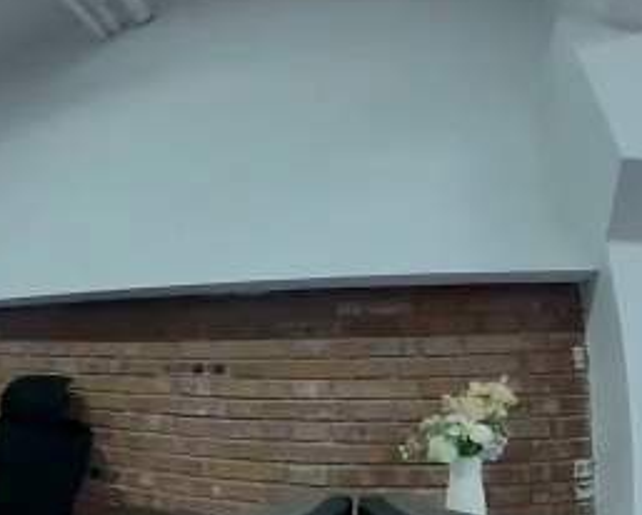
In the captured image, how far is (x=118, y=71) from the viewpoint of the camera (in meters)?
1.53

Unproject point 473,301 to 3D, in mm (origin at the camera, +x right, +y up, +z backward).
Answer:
(428, -118, -1005)

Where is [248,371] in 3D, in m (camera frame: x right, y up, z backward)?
(-0.214, -0.325, -1.058)

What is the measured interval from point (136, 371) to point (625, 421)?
4.559ft

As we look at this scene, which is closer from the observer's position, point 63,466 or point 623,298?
point 623,298

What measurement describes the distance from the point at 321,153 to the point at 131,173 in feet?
2.18

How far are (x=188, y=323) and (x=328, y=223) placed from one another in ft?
1.77

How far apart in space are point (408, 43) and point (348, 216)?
718mm

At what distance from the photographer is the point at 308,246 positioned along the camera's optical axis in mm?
1014

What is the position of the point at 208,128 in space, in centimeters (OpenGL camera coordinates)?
(-37.9, 43.6, -125.7)

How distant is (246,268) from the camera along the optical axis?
1027 millimetres

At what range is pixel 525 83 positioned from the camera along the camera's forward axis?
1096 millimetres

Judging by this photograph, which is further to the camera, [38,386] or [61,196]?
[61,196]

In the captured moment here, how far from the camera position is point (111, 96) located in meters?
1.47

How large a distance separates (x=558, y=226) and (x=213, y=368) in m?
1.06

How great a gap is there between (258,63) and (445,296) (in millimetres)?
1052

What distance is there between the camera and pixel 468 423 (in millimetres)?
651

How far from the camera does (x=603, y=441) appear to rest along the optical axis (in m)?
0.74

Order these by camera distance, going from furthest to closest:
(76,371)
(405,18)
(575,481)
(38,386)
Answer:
(405,18) > (76,371) > (38,386) > (575,481)

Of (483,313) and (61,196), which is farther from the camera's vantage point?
(61,196)

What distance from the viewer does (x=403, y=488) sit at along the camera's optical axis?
2.798 ft

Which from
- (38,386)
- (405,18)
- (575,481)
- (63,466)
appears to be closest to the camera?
(575,481)

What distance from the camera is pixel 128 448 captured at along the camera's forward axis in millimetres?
1041
